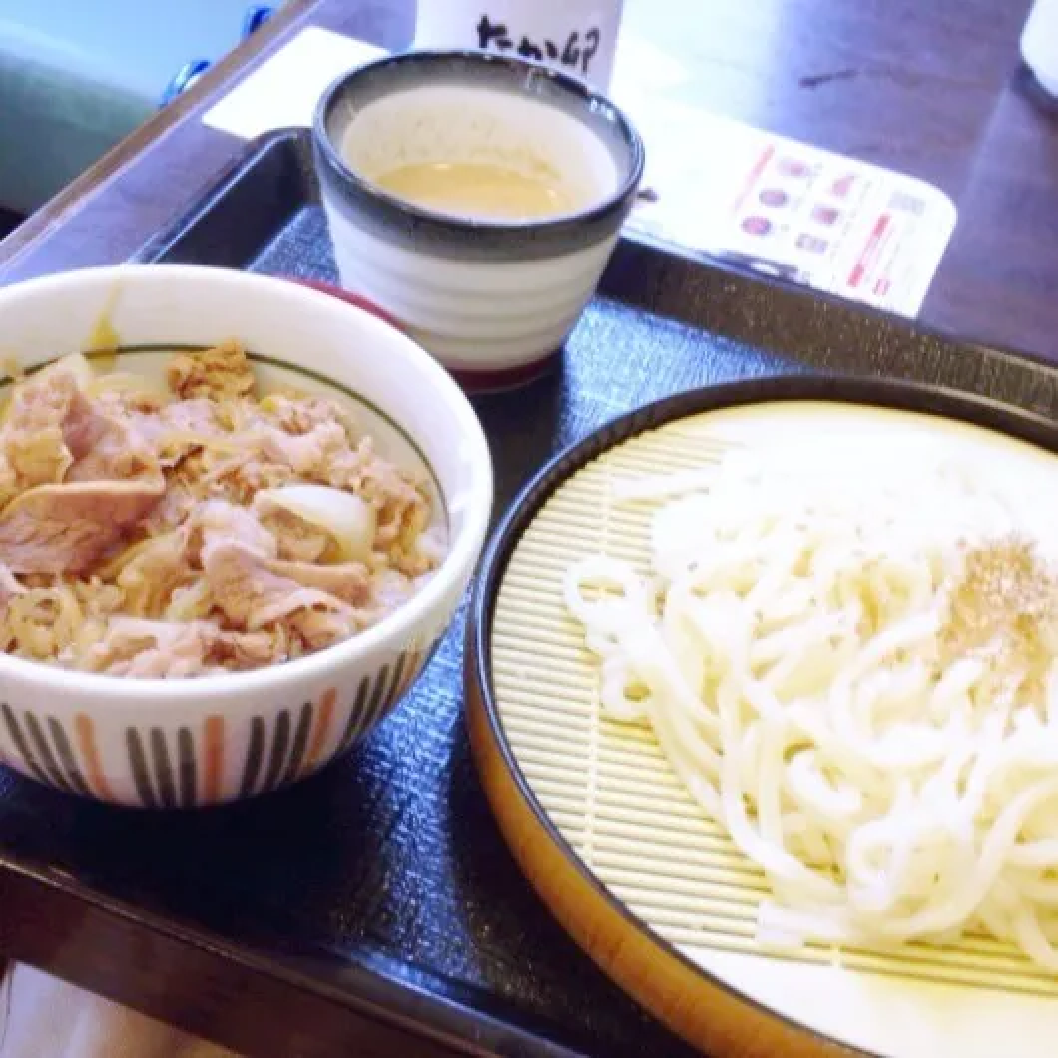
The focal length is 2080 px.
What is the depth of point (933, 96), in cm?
76.2
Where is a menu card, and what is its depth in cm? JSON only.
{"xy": [699, 182], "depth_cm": 67.7}
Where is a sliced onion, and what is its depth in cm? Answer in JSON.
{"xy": [326, 516], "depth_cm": 43.2}
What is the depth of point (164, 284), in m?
0.455
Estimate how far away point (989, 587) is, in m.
0.464
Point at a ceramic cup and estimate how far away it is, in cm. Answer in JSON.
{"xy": [466, 256], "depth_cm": 50.6}
